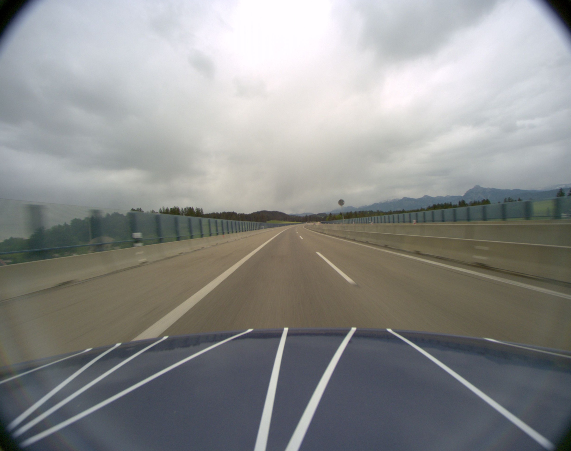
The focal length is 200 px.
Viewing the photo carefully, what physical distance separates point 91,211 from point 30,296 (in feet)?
14.6

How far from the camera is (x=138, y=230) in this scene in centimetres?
1077

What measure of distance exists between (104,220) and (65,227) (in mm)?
1636

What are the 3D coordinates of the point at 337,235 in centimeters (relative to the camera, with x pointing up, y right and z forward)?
(-96, 641, 2527)

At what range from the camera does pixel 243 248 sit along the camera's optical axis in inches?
603

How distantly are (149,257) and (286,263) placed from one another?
6397 mm

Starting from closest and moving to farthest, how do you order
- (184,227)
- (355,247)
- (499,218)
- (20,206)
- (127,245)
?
(20,206), (127,245), (355,247), (184,227), (499,218)

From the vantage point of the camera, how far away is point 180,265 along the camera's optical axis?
918 centimetres

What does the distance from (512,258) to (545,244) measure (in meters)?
1.79

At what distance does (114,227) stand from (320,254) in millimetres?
10182

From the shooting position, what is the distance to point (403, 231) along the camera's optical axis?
533 inches

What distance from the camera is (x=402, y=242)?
1078cm

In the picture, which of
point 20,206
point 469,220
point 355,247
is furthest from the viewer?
point 469,220

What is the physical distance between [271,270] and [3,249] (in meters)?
7.65

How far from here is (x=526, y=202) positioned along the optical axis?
60.6 feet

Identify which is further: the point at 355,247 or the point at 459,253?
the point at 355,247

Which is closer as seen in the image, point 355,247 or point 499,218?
point 355,247

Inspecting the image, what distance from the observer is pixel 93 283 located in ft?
21.0

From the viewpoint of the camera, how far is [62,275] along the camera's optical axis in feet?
18.8

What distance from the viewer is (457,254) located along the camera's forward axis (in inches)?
285

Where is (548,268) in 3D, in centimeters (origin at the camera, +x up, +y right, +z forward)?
(-95, 613, 469)

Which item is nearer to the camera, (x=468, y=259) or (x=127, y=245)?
(x=468, y=259)

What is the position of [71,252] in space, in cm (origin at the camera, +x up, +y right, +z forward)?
(-91, -794, 741)
